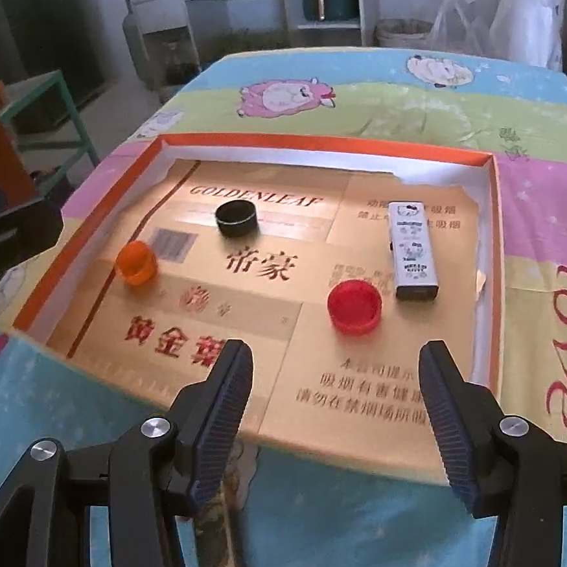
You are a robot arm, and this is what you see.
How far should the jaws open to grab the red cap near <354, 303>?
30 mm.

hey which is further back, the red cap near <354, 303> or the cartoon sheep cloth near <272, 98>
The cartoon sheep cloth.

